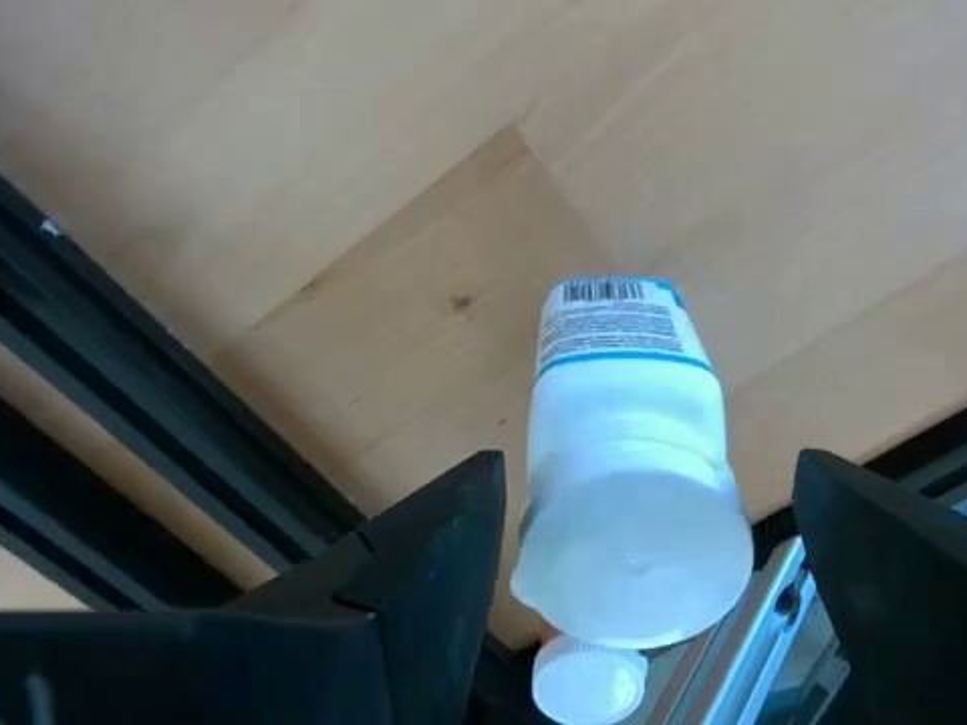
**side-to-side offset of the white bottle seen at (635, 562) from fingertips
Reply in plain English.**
It's 0.1 cm left.

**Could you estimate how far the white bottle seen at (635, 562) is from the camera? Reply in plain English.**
About 10.6 cm.

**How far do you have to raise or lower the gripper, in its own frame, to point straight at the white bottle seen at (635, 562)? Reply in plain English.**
Shift 1.1 cm down to line up.

